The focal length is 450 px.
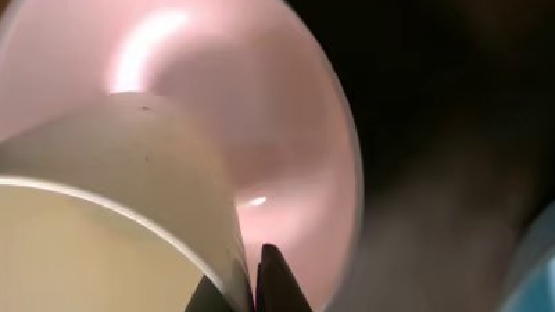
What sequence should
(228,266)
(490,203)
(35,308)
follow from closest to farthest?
1. (228,266)
2. (35,308)
3. (490,203)

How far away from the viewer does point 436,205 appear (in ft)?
0.469

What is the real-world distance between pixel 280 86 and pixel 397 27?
39 mm

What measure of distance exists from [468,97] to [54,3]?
0.395ft

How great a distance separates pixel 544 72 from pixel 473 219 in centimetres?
4.6

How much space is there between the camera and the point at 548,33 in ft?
0.398

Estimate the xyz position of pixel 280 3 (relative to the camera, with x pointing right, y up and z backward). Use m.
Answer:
(0.001, 0.045, -0.129)

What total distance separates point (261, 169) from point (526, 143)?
78 mm

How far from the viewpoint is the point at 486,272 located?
0.471ft

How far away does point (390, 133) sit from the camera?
141 millimetres

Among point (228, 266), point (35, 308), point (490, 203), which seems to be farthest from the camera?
point (490, 203)

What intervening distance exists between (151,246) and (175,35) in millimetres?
67

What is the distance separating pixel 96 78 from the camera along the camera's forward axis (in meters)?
0.148

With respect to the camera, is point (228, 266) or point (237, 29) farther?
point (237, 29)

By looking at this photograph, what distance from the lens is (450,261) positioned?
14.6cm

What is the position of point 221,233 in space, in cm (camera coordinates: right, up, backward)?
(-1.1, -1.5, -9.1)

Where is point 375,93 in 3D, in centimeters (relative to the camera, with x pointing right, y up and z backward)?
(3.0, 1.9, -14.0)

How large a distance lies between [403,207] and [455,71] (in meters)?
0.044

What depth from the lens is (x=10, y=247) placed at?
11.2 cm

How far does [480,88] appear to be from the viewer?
130mm

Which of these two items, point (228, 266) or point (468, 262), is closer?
point (228, 266)

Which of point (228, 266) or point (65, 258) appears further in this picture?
point (65, 258)

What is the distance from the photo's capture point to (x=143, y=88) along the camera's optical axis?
0.153 metres
